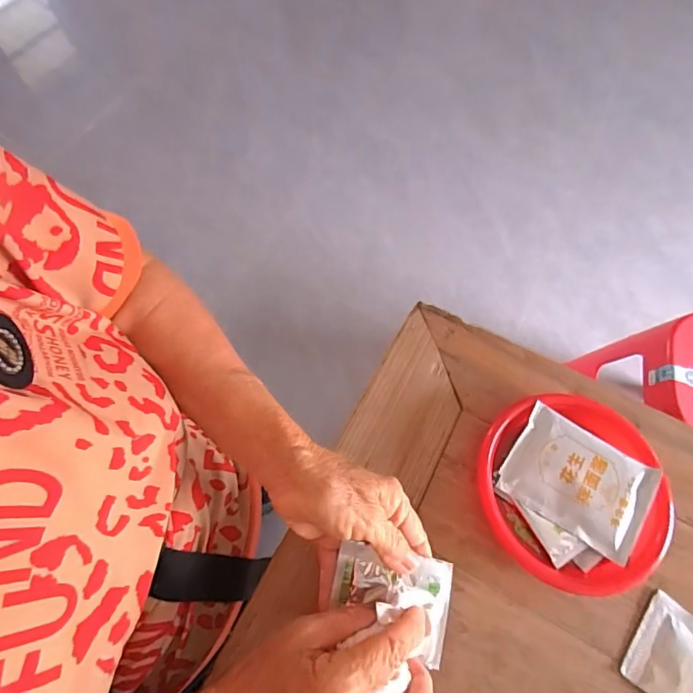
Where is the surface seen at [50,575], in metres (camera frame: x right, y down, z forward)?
(-0.142, 0.109, 0.237)

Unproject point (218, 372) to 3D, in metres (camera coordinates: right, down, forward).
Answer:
(-0.088, 0.016, 0.326)

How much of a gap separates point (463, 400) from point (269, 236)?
120.2 centimetres

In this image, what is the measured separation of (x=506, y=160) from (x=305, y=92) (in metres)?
0.839

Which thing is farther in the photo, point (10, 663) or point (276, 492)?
point (276, 492)

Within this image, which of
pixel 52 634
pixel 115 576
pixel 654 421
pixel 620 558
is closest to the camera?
pixel 52 634

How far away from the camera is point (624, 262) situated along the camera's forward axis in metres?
1.433

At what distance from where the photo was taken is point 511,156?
1.656m

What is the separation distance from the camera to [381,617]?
0.304m

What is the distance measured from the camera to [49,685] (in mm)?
233

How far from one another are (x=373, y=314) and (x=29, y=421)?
119.6 centimetres

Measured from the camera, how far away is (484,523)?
14.74 inches

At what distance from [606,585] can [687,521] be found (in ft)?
0.314

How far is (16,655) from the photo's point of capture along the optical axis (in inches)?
8.53

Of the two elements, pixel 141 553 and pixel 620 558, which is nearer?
pixel 141 553

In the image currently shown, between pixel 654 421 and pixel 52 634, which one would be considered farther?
pixel 654 421

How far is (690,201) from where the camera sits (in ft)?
4.965

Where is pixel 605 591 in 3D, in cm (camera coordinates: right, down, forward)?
(18.4, 17.2, 33.9)

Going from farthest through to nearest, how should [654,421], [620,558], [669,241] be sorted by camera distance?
[669,241], [654,421], [620,558]

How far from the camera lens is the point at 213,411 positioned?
1.078 feet

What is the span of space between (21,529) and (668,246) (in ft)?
5.728

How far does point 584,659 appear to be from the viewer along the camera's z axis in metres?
0.340

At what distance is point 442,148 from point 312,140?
500mm
